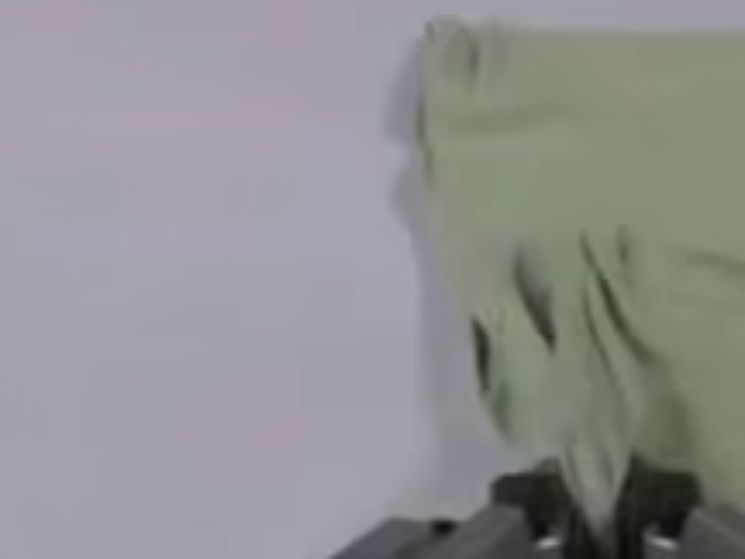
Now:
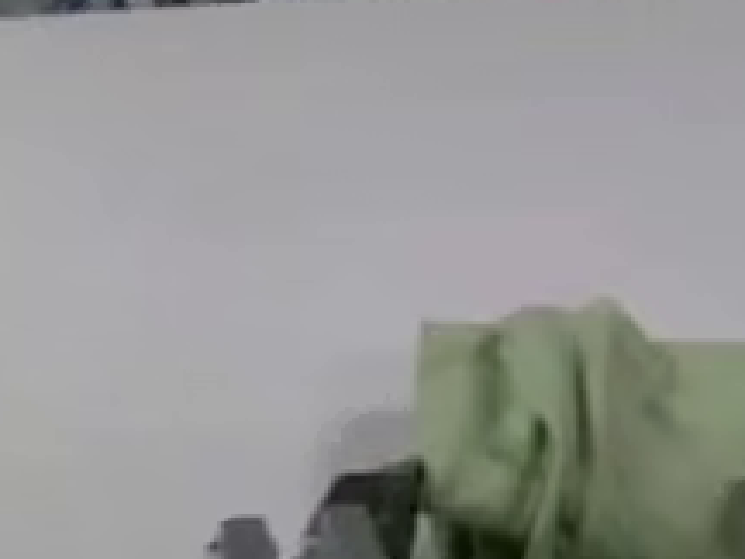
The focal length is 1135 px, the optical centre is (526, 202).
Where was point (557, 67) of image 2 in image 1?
out of view
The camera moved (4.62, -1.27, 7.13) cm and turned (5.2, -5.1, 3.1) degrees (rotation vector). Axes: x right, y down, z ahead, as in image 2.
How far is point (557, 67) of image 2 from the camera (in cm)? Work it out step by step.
Same point in image 1: out of view, so can't triangulate
Depth ≈ 48.6 cm
